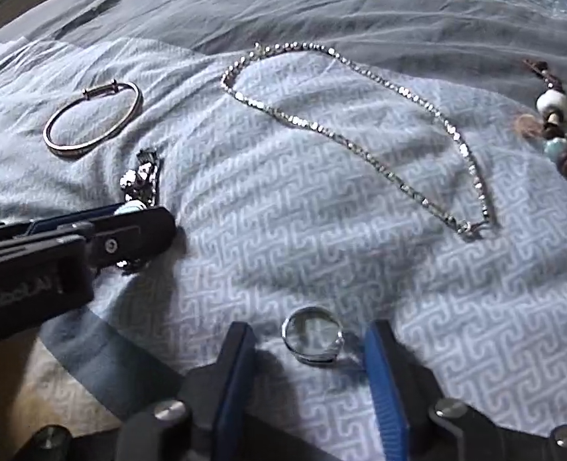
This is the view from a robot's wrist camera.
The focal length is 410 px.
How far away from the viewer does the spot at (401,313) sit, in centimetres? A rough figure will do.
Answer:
roughly 11 centimetres
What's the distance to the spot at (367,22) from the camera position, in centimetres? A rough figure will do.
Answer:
roughly 24 centimetres
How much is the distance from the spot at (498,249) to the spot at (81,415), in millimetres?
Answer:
roughly 145 millimetres
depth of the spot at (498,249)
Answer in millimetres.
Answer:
roughly 120 millimetres
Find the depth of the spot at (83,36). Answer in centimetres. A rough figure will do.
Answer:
roughly 35 centimetres
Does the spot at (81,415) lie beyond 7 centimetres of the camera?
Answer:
yes
